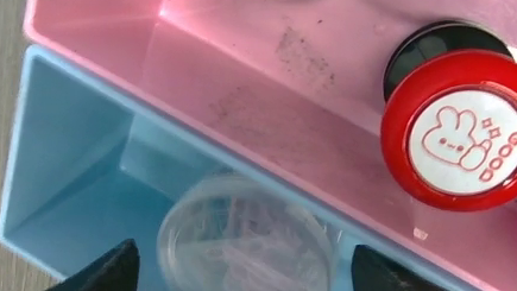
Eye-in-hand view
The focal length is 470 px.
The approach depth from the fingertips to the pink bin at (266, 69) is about 70 mm.
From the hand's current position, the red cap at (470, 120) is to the right.
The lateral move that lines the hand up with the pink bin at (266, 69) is 6 mm right.
